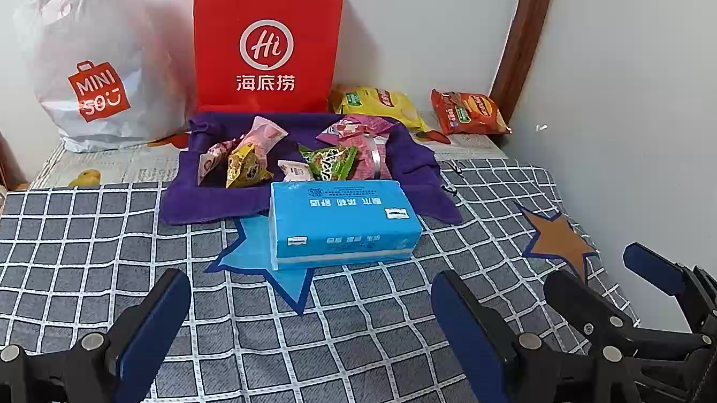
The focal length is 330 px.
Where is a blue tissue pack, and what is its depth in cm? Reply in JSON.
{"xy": [321, 223], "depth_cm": 32.6}
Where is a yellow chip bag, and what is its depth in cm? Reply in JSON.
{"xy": [363, 100], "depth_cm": 60.5}
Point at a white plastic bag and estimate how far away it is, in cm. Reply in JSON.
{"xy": [101, 68], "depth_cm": 39.1}
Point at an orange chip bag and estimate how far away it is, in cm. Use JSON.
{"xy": [460, 111], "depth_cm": 65.1}
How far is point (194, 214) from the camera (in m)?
0.373
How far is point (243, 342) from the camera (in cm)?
27.0
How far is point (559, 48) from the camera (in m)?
0.524
